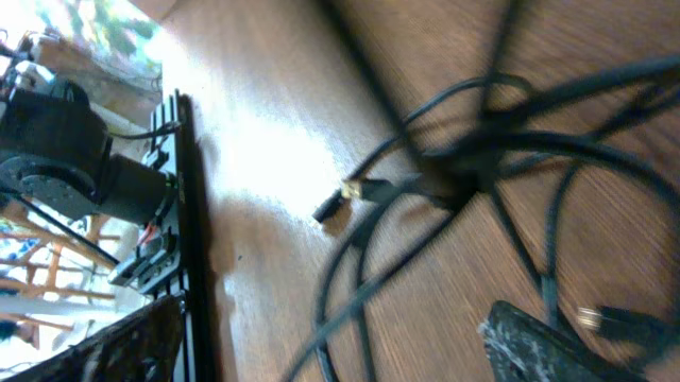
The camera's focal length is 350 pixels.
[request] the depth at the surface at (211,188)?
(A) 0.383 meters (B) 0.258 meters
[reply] A
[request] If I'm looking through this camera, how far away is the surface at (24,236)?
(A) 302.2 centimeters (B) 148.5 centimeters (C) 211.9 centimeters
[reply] B
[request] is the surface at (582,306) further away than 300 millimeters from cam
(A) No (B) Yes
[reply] A
